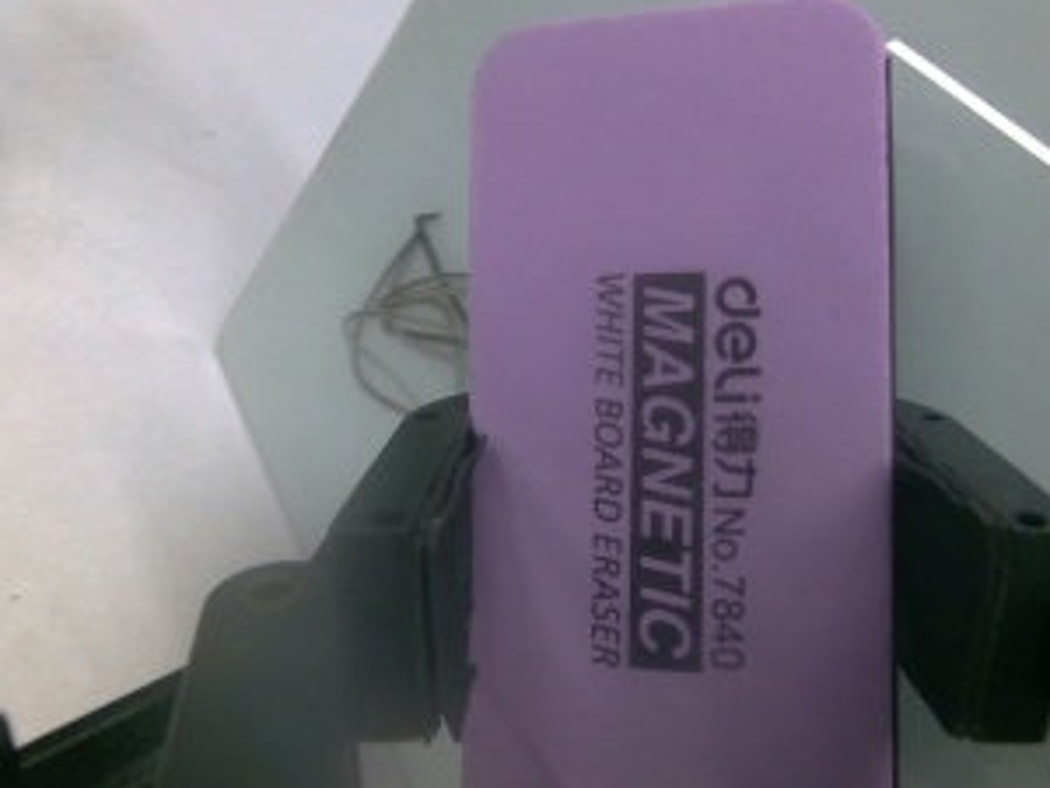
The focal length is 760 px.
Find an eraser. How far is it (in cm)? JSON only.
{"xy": [680, 698], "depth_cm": 8.2}
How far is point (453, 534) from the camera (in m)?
0.08
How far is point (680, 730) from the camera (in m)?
0.08
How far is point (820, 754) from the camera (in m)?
0.08
